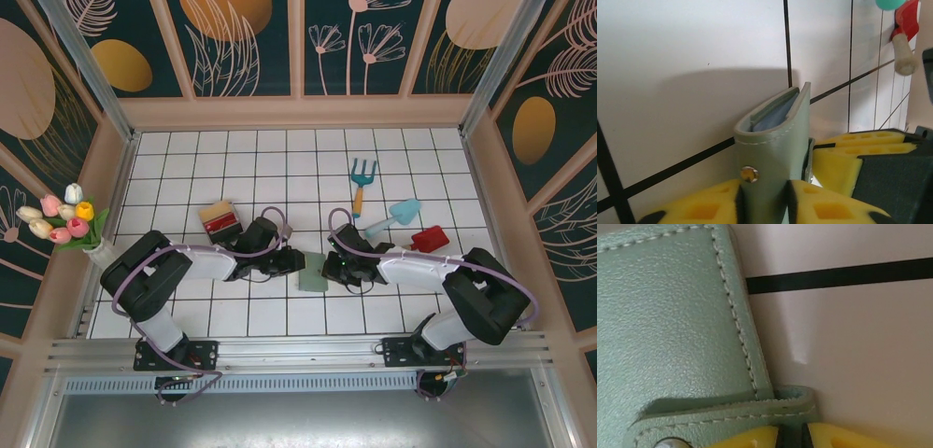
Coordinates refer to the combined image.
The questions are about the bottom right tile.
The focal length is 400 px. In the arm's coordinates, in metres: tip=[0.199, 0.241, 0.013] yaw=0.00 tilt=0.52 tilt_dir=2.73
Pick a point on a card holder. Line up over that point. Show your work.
Card holder: at (613, 323)
Where the gripper would land: (795, 444)
Gap right in the picture ~ -0.045 m
Gap up in the picture ~ 0.026 m
Picture right, in the arm's axes = (cos(yaw), sin(yaw)) = (cos(0.00), sin(0.00)) = (1.000, 0.000)
Picture up, in the arm's axes = (-sin(yaw), cos(yaw)) = (0.000, 1.000)
Move = gap right * picture right + gap up * picture up = -0.045 * (1.000, 0.000) + 0.026 * (0.000, 1.000) = (-0.045, 0.026) m
Goal = tip + move = (0.199, 0.241) + (-0.045, 0.026) = (0.154, 0.267) m
Distance to move = sqrt((-0.045)**2 + 0.026**2) = 0.052 m
Lined up to begin with (within 0.02 m)? 0.052 >= 0.02, so no
